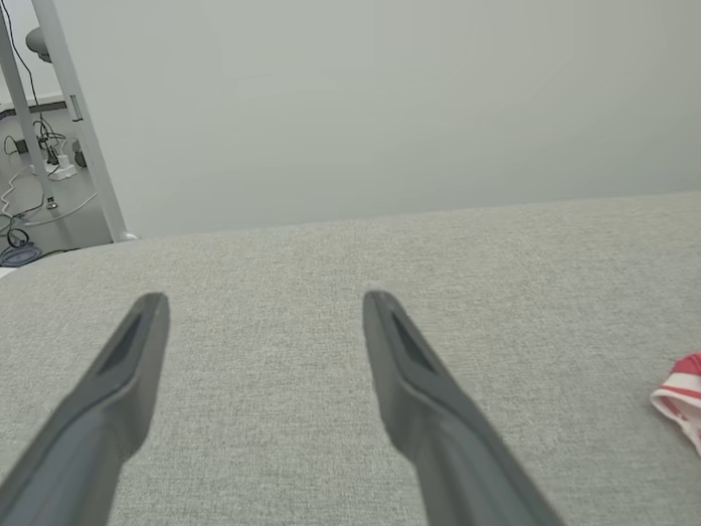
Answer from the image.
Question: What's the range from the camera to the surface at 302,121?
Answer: Close to 635 mm.

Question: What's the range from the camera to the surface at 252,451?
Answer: The surface at 252,451 sits about 233 mm away.

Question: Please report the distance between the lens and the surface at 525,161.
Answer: It's roughly 676 mm from the lens.

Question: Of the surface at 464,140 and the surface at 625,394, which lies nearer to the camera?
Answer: The surface at 625,394 is closer.

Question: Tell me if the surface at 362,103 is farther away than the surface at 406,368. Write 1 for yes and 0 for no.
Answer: 1

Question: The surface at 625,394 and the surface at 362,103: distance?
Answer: Approximately 466 mm.

